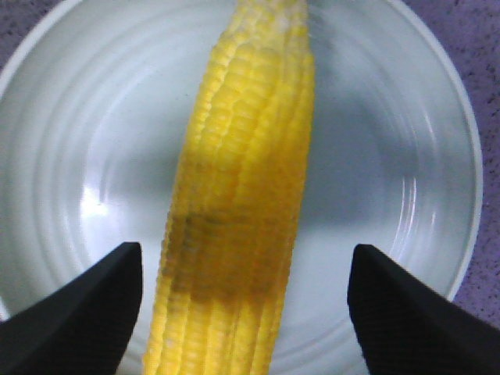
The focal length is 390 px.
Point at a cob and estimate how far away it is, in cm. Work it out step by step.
Pixel: (228, 244)
Edge pixels: (176, 178), (300, 201)
Apparent size = √((300 − 176)² + (201 − 178)²) = 126 px
True size ≈ 4.3 cm
Distance = focal length × true size / apparent size = 390 × 4.3 / 126 = 13.3 cm
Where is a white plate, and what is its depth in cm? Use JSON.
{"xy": [99, 85], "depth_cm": 14.9}
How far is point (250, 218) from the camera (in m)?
0.12
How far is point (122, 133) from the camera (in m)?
0.16
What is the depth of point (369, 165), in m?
0.18
